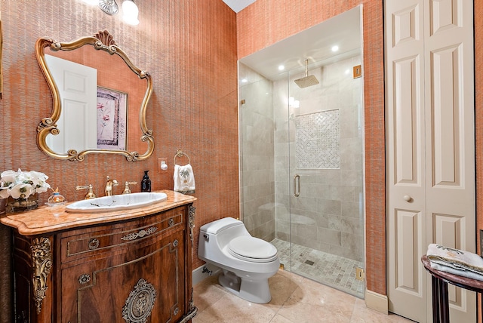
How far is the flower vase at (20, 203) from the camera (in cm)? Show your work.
Endpoints: (5, 205), (38, 201)
True size ≈ 16.8 cm
Size in the image = sqrt((38 - 5)^2 + (205 - 201)^2) = 33 px
Focal length ≈ 210 px
Depth = focal length * true size / size in the image = 210 * 16.8 / 33 = 106.9 cm
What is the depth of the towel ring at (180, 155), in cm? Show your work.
Endpoints: (173, 159), (190, 159)
True size ≈ 16.0 cm
Size in the image = 190 - 173 = 17 px
Depth = focal length * true size / size in the image = 210 * 16.0 / 17 = 197.6 cm
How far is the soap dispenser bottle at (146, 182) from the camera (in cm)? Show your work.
Endpoints: (146, 170), (146, 192)
True size ≈ 17.6 cm
Size in the image = 192 - 170 = 22 px
Depth = focal length * true size / size in the image = 210 * 17.6 / 22 = 168.0 cm
